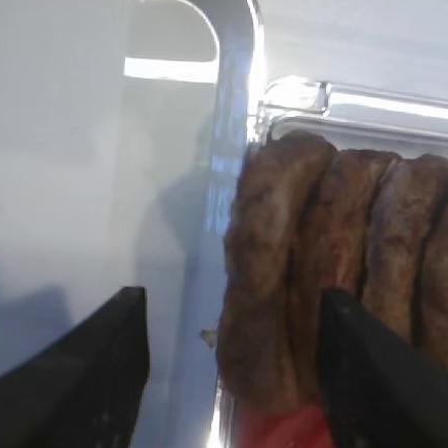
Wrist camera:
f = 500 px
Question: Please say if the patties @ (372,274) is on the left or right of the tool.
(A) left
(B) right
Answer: B

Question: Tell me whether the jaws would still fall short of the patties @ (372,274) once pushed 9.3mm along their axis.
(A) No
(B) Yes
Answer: B

